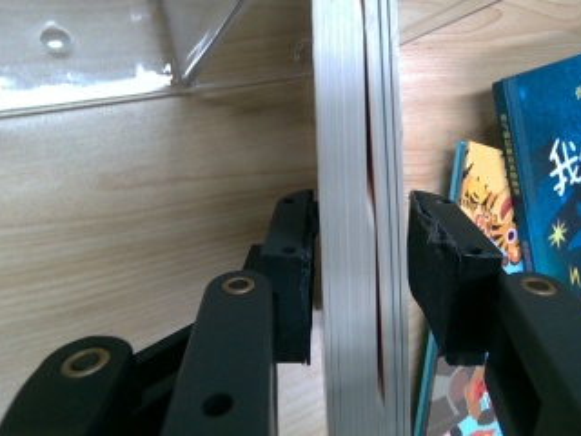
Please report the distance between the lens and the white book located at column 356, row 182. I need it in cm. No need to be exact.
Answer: The depth is 9 cm.
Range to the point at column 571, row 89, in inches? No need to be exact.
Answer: The camera is 9 in from the point at column 571, row 89.
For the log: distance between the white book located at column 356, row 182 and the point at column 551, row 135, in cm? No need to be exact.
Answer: Roughly 20 cm.
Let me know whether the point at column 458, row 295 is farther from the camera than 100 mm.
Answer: no
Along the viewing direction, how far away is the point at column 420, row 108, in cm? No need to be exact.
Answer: Around 22 cm.
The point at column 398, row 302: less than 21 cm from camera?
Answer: yes
